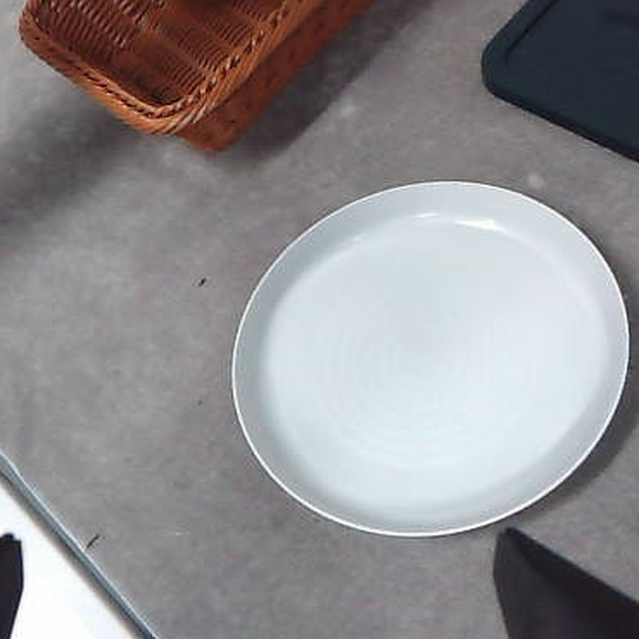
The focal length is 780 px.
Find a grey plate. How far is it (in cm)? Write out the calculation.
Location: (430, 353)
Endpoints: (232, 360), (629, 360)
Size in pixels = 629 − 232 = 397 px
Real size ≈ 18.5 cm
Distance = focal length × real size ÷ size in pixels = 780 × 18.5 ÷ 397 = 36.3 cm
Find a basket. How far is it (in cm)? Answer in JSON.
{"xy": [194, 35], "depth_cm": 53.5}
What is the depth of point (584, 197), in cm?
39.0
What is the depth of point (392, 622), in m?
0.34
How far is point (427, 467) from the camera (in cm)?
35.9
